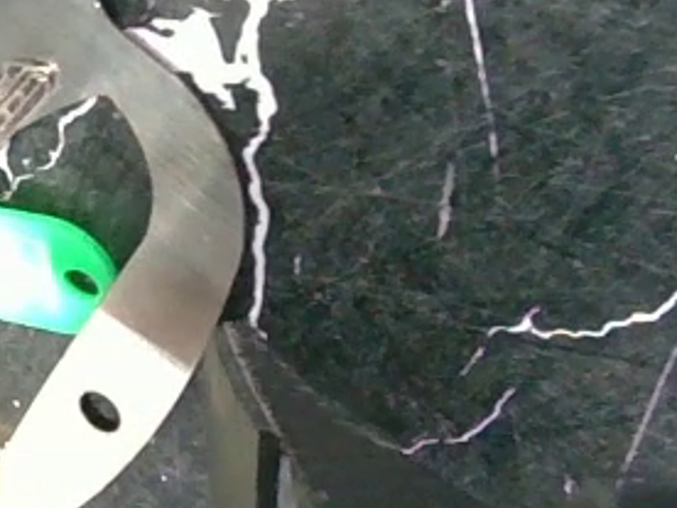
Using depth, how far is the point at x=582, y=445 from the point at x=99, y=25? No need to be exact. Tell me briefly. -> Around 83 millimeters, point to point.
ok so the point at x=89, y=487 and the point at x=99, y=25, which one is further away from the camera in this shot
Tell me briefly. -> Farther: the point at x=89, y=487
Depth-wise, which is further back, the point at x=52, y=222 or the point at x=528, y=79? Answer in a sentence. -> That would be the point at x=52, y=222.
